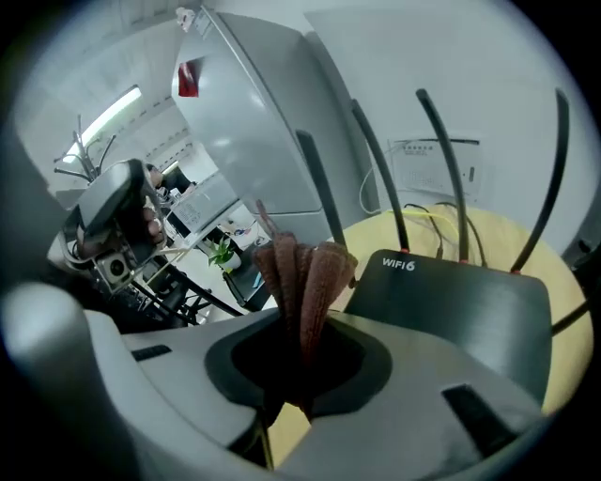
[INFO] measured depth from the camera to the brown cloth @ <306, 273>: 8.8 centimeters
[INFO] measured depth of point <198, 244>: 94.5 centimeters
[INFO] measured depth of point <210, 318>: 127.6 centimeters
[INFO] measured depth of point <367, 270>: 16.9 centimeters
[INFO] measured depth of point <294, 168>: 41.2 centimeters
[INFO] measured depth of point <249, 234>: 231.5 centimeters
